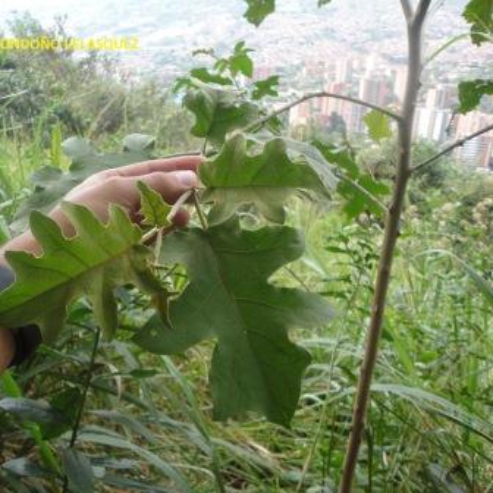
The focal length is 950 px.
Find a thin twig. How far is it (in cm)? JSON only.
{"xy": [320, 96], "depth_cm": 83.7}
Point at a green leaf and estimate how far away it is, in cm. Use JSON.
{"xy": [239, 316], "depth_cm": 72.3}
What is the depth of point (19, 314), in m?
0.68
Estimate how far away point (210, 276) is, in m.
0.73
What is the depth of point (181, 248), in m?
0.72
